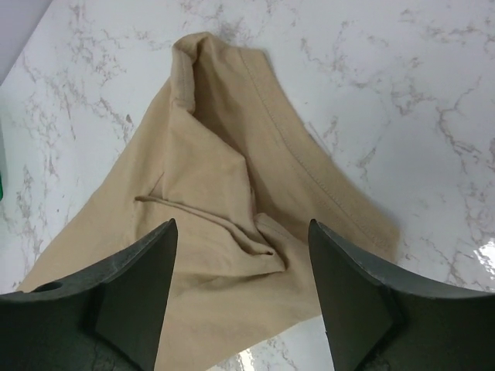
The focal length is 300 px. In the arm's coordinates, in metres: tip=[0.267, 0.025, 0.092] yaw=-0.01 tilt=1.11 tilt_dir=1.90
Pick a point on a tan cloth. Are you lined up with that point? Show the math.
Tan cloth: at (220, 158)
Spot straight below the gripper: (306, 228)
Error right in the image ≈ -0.073 m
Error up in the image ≈ 0.060 m
Image right, in the arm's axes = (cos(yaw), sin(yaw)) = (cos(-0.01), sin(-0.01)) = (1.000, -0.010)
Image up, in the arm's axes = (-sin(yaw), cos(yaw)) = (0.010, 1.000)
Move = error right × image right + error up × image up = -0.073 × (1.000, -0.010) + 0.060 × (0.010, 1.000) = (-0.072, 0.061) m
Goal = tip + move = (0.267, 0.025) + (-0.072, 0.061) = (0.195, 0.086) m
Distance to move = √((-0.072)² + 0.061²) = 0.094 m
Lined up (within 0.02 m)? 0.094 ≥ 0.02, so no
